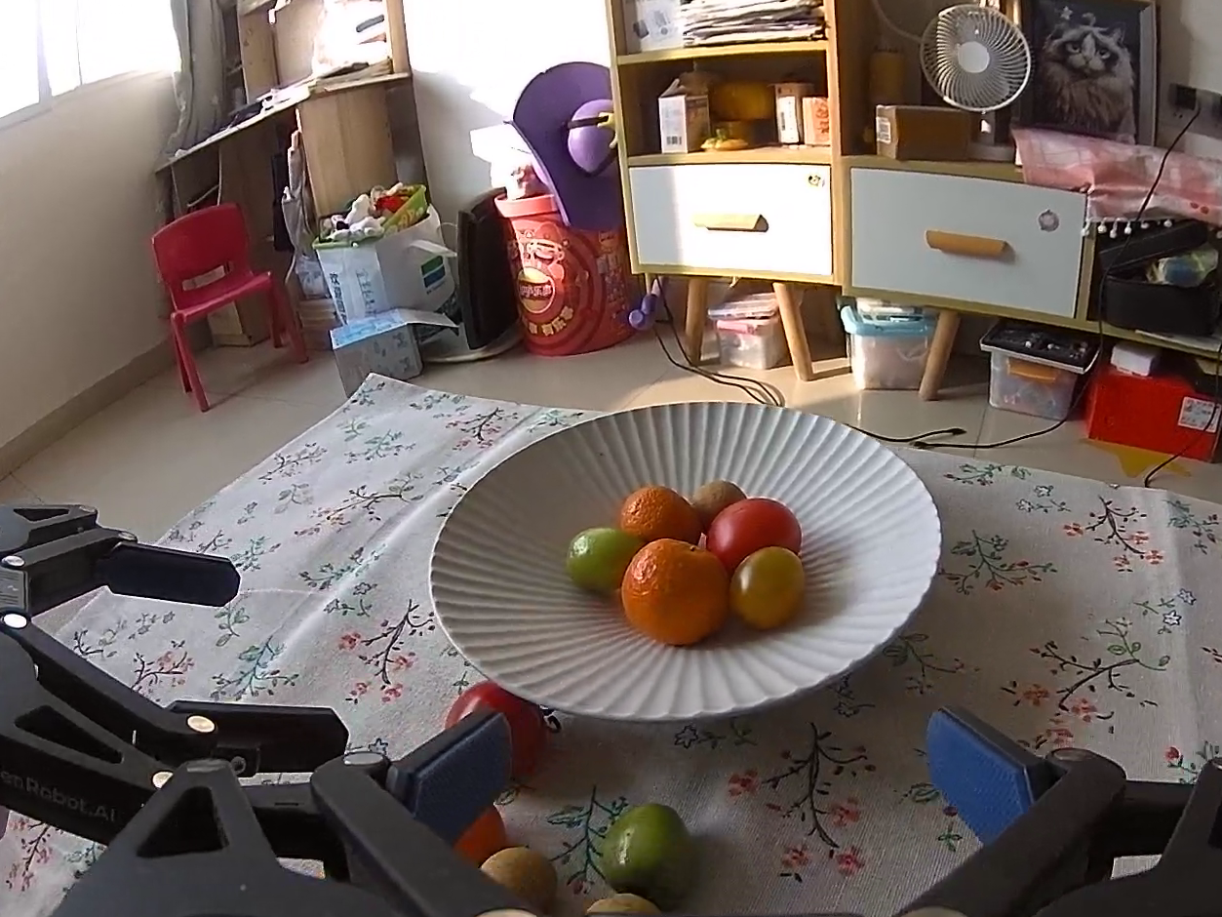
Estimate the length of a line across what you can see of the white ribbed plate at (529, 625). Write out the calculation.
True size ≈ 19.9 cm
Opposite edges: (430, 562), (939, 562)
Size in pixels = 939 − 430 = 509 px
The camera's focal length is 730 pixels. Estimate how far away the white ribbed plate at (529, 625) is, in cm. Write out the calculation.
Depth = focal length × true size ÷ size in pixels = 730 × 19.9 ÷ 509 = 28.5 cm
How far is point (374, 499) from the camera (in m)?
0.398
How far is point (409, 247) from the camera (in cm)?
142.9
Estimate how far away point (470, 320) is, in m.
1.367
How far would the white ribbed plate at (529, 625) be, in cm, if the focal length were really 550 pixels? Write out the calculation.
Depth = focal length × true size ÷ size in pixels = 550 × 19.9 ÷ 509 = 21.5 cm
